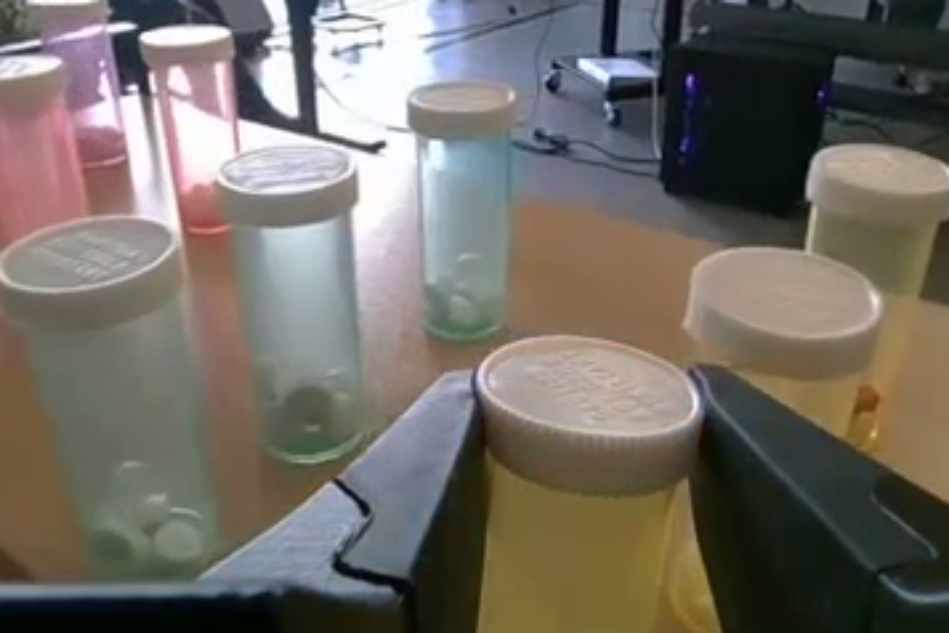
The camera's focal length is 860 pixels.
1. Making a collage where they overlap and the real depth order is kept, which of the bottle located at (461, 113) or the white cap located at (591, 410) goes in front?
The white cap.
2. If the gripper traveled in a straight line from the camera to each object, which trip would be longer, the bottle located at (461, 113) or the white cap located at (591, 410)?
The bottle.
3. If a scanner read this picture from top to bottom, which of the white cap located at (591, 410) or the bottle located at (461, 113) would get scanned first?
The bottle.
